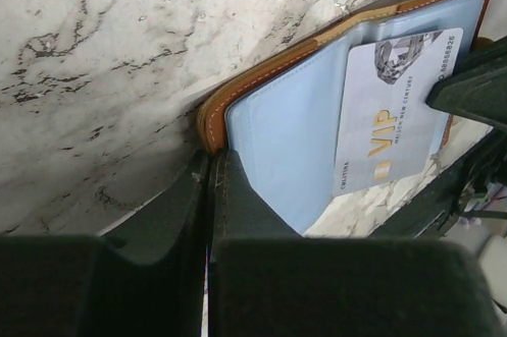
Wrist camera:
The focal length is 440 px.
Question: Tell me whether the jaws would still fall short of the white credit card seen at x=391, y=124 once pushed 1 inch along their axis. Return a boolean.
Answer: true

Question: Give me the side offset to the card holder seen at x=276, y=104, measured from the fingertips.
Answer: 0.9 inches right

Question: Distance the end effector must still advance to draw even with the card holder seen at x=276, y=104?
Answer: around 0.7 inches

Question: How much do the fingers need to go left or right to get in line with the white credit card seen at x=391, y=124?
Answer: 3.2 inches right

